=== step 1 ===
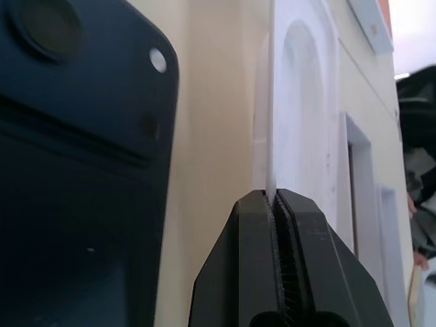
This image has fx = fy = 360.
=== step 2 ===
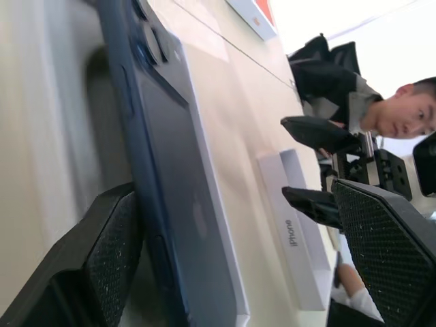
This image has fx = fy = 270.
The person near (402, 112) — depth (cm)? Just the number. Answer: 89.2
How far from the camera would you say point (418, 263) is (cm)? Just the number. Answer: 5.8
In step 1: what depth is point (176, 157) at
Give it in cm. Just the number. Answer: 12.9
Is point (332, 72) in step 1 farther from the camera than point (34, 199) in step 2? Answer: yes
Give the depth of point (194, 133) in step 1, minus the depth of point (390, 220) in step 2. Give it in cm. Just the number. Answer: 7.1
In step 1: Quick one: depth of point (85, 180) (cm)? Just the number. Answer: 9.1
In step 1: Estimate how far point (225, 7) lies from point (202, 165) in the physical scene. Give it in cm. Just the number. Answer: 8.0
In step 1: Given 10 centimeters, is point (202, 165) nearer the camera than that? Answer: no
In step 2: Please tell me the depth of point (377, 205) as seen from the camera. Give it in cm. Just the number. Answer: 7.3
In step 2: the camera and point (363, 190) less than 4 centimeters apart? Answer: no
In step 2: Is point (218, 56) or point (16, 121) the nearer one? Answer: point (16, 121)
